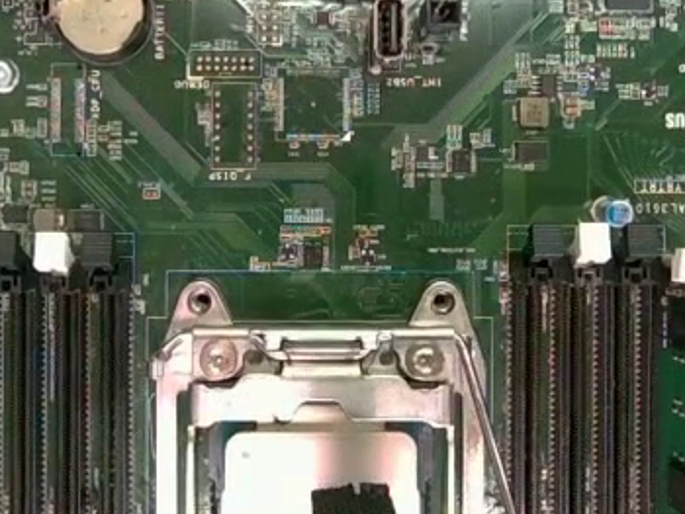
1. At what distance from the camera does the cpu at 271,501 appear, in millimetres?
174 mm
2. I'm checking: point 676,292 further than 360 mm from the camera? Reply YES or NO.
NO
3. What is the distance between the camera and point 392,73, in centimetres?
17.9 cm
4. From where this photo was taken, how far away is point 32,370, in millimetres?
175 mm
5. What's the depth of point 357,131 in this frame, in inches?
7.1 in
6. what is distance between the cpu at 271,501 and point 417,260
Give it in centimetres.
6.3 cm
